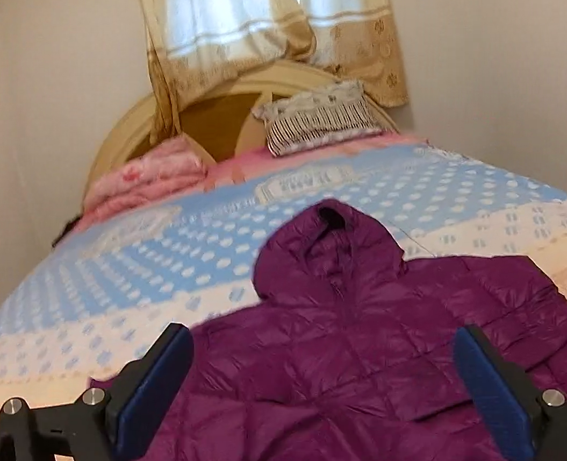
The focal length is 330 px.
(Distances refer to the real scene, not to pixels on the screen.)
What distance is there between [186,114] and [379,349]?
5.283 ft

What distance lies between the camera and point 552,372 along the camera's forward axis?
210 millimetres

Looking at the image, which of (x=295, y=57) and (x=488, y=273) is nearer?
(x=488, y=273)

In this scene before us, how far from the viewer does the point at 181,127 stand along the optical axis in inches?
64.29

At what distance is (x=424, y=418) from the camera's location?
8.94 inches

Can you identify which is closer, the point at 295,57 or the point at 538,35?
the point at 538,35

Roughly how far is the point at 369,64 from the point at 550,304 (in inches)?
65.79

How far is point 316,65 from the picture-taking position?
161.2 cm

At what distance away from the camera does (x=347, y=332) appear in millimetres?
344

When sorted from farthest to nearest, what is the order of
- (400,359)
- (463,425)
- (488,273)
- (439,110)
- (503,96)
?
(439,110)
(503,96)
(488,273)
(400,359)
(463,425)

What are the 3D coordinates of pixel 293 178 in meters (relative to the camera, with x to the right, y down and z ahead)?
(0.032, -0.169, 1.081)

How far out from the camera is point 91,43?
4.688ft

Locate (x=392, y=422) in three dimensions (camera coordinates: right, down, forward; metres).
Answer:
(0.086, 0.159, 0.231)

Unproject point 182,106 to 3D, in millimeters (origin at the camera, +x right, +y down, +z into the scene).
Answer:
(-531, -632, 1577)

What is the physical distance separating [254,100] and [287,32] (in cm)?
40.1

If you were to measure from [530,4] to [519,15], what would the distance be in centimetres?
10.0

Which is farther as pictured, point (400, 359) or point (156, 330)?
point (156, 330)

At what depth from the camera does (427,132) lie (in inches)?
68.37

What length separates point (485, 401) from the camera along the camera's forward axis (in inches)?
2.90

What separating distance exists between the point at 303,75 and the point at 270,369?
5.236 feet

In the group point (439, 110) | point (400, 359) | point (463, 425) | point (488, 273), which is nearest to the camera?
point (463, 425)

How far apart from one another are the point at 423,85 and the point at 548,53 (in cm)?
78.6

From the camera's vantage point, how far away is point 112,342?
45.1 centimetres
